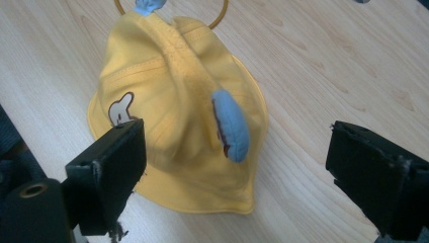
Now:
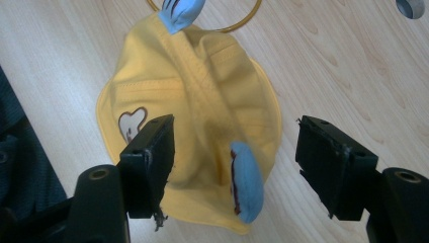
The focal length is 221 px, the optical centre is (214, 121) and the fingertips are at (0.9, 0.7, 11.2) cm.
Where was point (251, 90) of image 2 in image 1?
[228, 67]
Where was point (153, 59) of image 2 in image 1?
[134, 49]
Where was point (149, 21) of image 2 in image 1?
[126, 14]
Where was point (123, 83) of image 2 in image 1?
[109, 75]
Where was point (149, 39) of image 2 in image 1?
[128, 30]
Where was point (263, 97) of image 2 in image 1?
[241, 74]
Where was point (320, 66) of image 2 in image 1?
[291, 51]
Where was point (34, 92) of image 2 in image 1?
[26, 110]
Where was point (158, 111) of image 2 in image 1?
[143, 92]
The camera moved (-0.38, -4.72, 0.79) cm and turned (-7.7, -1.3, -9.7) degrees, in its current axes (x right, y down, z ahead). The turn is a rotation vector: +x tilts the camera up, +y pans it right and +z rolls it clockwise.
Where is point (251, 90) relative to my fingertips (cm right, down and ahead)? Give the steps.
Same point in image 1: (228, 67)
Lens distortion: small
Corrected for the turn = (228, 67) rotated by (7.7, 1.3, 9.7) degrees = (246, 38)
Shift in y = 38 - 90 = -52 px
Pixels from centre = 38 - 121 = -83 px
Depth = (focal length * move down - pixels from centre * move ahead) / shift = (221 * (-4.72) - (-83) * 0.79) / (-52) = (-1043.12 - (-65.57)) / (-52) = -977.55 / (-52) = 18.8 cm
Right of the camera = (x - centre x) * depth / focal length = (251 - 214) * 18.8 / 221 = 3.1 cm
Down from the camera = (y - centre y) * depth / focal length = (90 - 121) * 18.8 / 221 = -2.6 cm
From the fingertips = (right, down, depth) - fingertips = (3.1, -2.6, 18.8) - (0.9, 0.7, 11.2) = (2.2, -3.3, 7.6) cm
Between the fingers? no
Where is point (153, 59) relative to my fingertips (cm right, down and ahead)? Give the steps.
Same point in image 1: (134, 49)
Lens distortion: small
Corrected for the turn = (134, 49) rotated by (7.7, 1.3, 9.7) degrees = (152, 2)
Shift in y = 2 - 59 = -57 px
Pixels from centre = 2 - 121 = -119 px
Depth = (focal length * move down - pixels from centre * move ahead) / shift = (221 * (-4.72) - (-119) * 0.79) / (-57) = (-1043.12 - (-94.01)) / (-57) = -949.11 / (-57) = 16.7 cm
Right of the camera = (x - centre x) * depth / focal length = (153 - 214) * 16.7 / 221 = -4.6 cm
Down from the camera = (y - centre y) * depth / focal length = (59 - 121) * 16.7 / 221 = -4.7 cm
From the fingertips = (right, down, depth) - fingertips = (-4.6, -4.7, 16.7) - (0.9, 0.7, 11.2) = (-5.5, -5.4, 5.5) cm
Between the fingers? no
